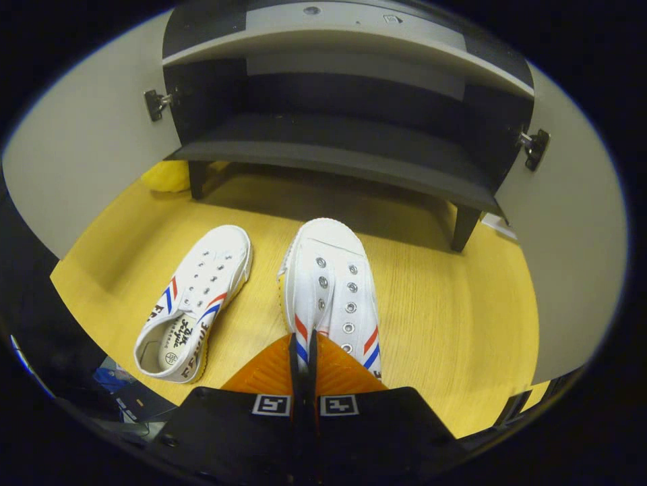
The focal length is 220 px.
Estimate the camera's range to the point at (209, 149).
That's 24 centimeters.
i need the depth for the point at (156, 119)
18 centimeters, roughly.
Tell me how much more distant the point at (145, 266) is than the point at (327, 386).
Roughly 14 centimeters farther from the camera.
If I'm looking through this camera, how far away is the point at (225, 158)?
Its depth is about 23 centimeters.
Tell me which of the point at (407, 290) and the point at (257, 210) sits nearer to the lens.
The point at (407, 290), by the look of it.
